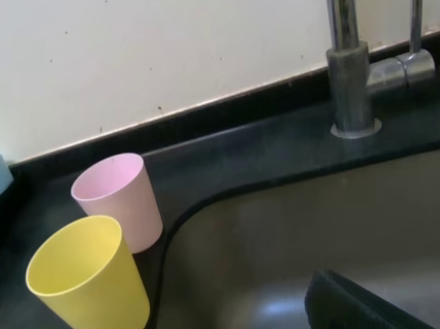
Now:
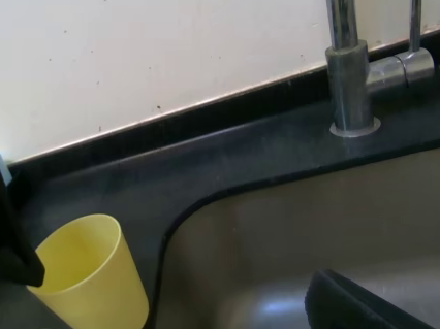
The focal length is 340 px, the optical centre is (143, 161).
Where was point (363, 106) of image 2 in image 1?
[364, 107]
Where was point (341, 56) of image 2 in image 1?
[342, 57]
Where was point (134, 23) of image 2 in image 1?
[135, 24]
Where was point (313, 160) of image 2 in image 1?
[314, 161]
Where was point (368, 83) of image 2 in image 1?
[368, 84]
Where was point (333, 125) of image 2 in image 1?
[334, 126]
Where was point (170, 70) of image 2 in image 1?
[171, 71]
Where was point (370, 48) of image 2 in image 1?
[371, 50]
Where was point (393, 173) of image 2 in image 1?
[394, 175]
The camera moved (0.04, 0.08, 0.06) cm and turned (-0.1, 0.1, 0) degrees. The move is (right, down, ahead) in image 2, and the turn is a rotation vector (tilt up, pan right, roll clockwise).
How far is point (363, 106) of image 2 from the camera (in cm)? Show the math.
In image 1: (364, 107)
Lens distortion: small
With the camera's turn undone = (364, 107) rotated by (0.1, -0.1, 0) degrees = (363, 106)
Shift in x = 363 − 363 = 0 px, too small to triangulate
Estimated depth ≈ 34.5 cm
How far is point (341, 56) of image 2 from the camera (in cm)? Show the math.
In image 1: (342, 57)
Lens distortion: small
With the camera's turn undone = (342, 57) rotated by (0.1, -0.1, 0) degrees = (341, 56)
Shift in x = 341 − 341 = 0 px, too small to triangulate
Estimated depth ≈ 32.5 cm
